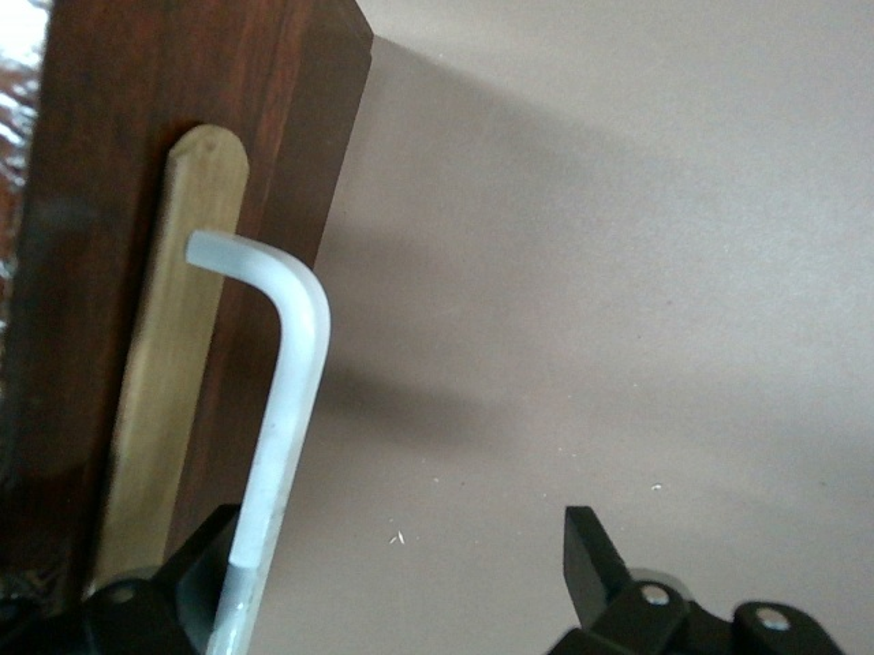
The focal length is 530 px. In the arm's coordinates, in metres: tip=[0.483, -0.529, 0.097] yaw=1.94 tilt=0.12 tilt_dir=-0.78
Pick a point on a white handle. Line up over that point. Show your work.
White handle: at (280, 410)
Where the gripper would land: (444, 426)
Error right in the picture ≈ -0.020 m
Error up in the picture ≈ 0.052 m
Picture right, in the arm's axes = (cos(yaw), sin(yaw)) = (cos(1.94), sin(1.94)) = (-0.361, 0.933)
Picture up, in the arm's axes = (-sin(yaw), cos(yaw)) = (-0.933, -0.361)
Move = error right × picture right + error up × picture up = -0.020 × (-0.361, 0.933) + 0.052 × (-0.933, -0.361) = (-0.041, -0.037) m
New position = tip + move = (0.483, -0.529) + (-0.041, -0.037) = (0.442, -0.566) m
Length of the move = √((-0.041)² + (-0.037)²) = 0.055 m
Lined up before moving (within 0.02 m)? 0.055 ≥ 0.02, so no
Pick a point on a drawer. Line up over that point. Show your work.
Drawer: at (164, 369)
Where the gripper would land: (444, 426)
Error right in the picture ≈ -0.051 m
Error up in the picture ≈ 0.059 m
Picture right, in the arm's axes = (cos(yaw), sin(yaw)) = (cos(1.94), sin(1.94)) = (-0.361, 0.933)
Picture up, in the arm's axes = (-sin(yaw), cos(yaw)) = (-0.933, -0.361)
Move = error right × picture right + error up × picture up = -0.051 × (-0.361, 0.933) + 0.059 × (-0.933, -0.361) = (-0.037, -0.069) m
New position = tip + move = (0.483, -0.529) + (-0.037, -0.069) = (0.446, -0.598) m
Length of the move = √((-0.037)² + (-0.069)²) = 0.078 m
Lined up before moving (within 0.02 m)? 0.078 ≥ 0.02, so no
